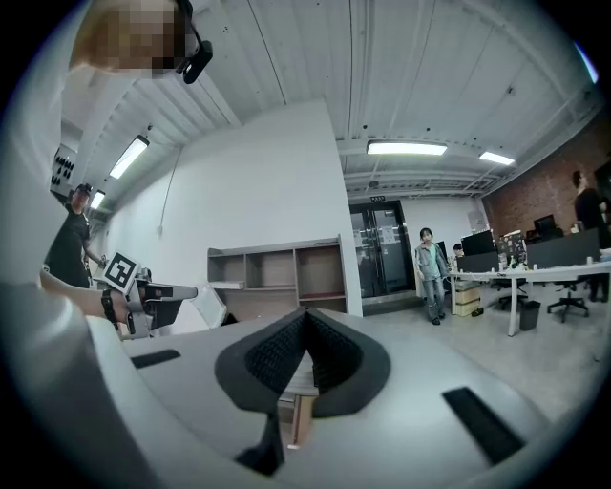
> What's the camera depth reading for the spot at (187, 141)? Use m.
1.51 m
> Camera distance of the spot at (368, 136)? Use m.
1.82 m
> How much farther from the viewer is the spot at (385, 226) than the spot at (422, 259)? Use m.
1.60 m
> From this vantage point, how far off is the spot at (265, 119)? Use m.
1.27 m
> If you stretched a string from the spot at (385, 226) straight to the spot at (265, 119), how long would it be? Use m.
3.59 m
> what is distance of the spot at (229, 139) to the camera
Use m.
1.30 m
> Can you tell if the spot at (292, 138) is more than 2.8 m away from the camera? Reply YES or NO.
NO
